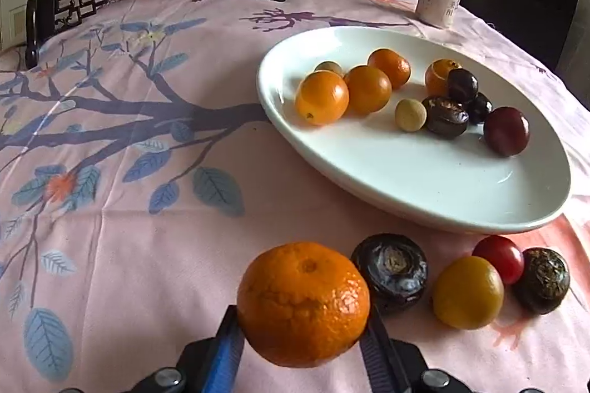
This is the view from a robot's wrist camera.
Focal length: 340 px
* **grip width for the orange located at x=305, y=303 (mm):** 42
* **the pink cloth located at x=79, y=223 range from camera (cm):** 17
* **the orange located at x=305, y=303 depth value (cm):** 10
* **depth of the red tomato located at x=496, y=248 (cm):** 16
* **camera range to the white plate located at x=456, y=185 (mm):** 211
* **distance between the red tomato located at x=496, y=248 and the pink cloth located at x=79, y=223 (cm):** 23
